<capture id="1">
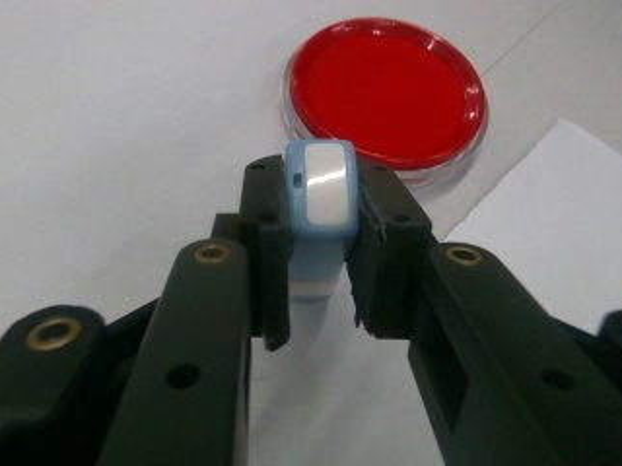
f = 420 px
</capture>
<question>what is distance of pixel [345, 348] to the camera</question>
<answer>~13.1 cm</answer>
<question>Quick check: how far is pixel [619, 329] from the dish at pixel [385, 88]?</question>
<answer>~12.3 cm</answer>
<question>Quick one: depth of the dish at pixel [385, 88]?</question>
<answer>~16.5 cm</answer>
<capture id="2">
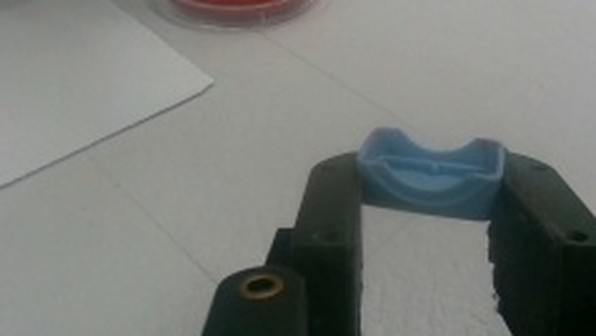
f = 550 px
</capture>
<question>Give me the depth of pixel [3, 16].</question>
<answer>~25.8 cm</answer>
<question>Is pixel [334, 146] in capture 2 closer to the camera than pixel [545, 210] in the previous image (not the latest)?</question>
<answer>no</answer>
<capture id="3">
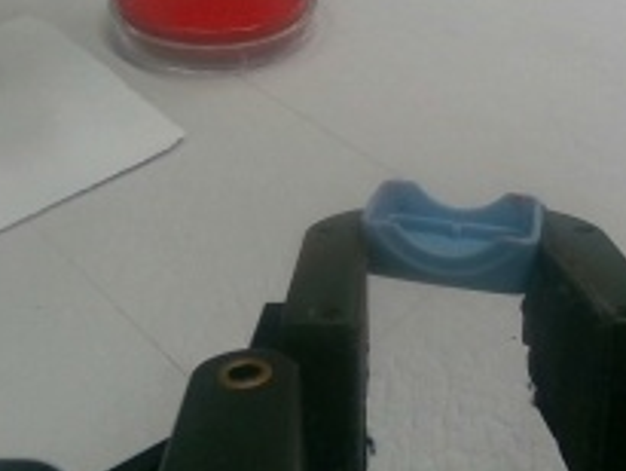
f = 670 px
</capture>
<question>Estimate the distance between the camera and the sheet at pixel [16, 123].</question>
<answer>~22.9 cm</answer>
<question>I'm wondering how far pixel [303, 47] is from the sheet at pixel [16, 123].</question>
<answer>~10.7 cm</answer>
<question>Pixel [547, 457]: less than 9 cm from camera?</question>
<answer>no</answer>
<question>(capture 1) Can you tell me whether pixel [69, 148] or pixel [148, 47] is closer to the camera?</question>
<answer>pixel [69, 148]</answer>
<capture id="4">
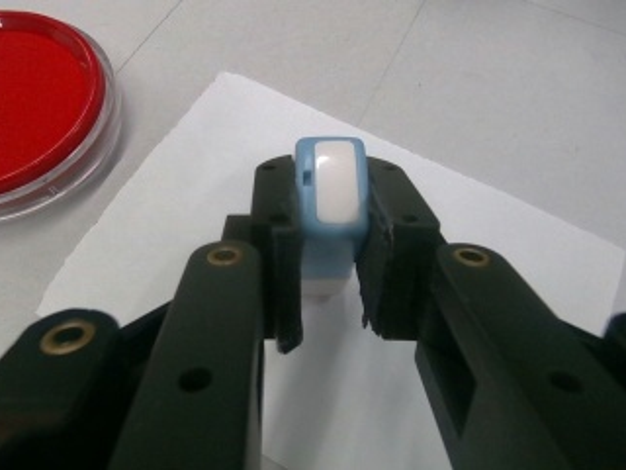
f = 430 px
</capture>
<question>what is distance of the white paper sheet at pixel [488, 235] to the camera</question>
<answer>~13.8 cm</answer>
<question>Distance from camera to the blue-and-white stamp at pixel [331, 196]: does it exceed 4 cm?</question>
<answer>yes</answer>
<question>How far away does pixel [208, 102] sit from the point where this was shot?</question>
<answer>~15.3 cm</answer>
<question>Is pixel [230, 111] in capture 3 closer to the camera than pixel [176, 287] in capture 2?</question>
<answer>no</answer>
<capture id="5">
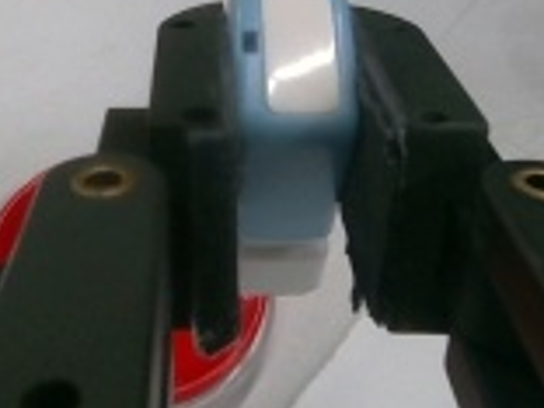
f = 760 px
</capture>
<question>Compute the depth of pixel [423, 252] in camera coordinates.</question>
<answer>~8.9 cm</answer>
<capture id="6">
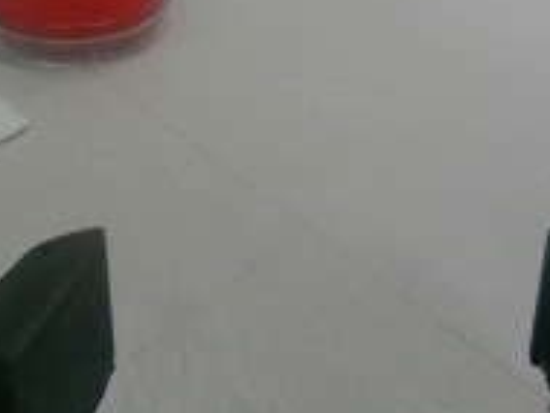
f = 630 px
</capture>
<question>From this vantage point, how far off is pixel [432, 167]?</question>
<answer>~22.6 cm</answer>
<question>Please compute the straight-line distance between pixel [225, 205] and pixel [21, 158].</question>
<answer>~7.1 cm</answer>
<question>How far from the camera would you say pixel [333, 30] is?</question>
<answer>~29.0 cm</answer>
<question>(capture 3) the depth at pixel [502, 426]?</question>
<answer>~15.1 cm</answer>
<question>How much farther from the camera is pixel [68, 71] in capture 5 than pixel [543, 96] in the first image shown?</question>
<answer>6.2 cm</answer>
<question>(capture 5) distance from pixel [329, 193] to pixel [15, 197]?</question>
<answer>~12.2 cm</answer>
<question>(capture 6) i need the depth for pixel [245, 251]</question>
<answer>~18.9 cm</answer>
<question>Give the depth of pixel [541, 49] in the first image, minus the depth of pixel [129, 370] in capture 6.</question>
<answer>4.8 cm</answer>
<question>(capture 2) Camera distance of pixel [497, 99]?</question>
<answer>~21.2 cm</answer>
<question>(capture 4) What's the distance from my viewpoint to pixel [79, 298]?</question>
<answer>~12.1 cm</answer>
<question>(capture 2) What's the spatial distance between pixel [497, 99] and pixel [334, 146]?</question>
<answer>~7.2 cm</answer>
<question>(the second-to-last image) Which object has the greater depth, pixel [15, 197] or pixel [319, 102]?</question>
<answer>pixel [15, 197]</answer>
